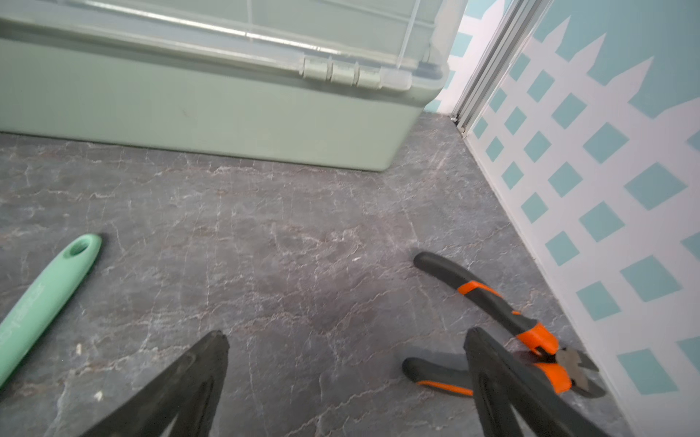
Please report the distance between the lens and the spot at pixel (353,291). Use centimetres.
20.0
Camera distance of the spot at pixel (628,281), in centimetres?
23.9
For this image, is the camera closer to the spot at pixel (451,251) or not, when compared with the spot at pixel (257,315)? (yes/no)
No
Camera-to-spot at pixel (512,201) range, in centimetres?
37.9
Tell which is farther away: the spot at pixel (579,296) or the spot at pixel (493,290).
spot at pixel (579,296)
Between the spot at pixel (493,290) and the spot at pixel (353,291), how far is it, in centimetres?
12.2
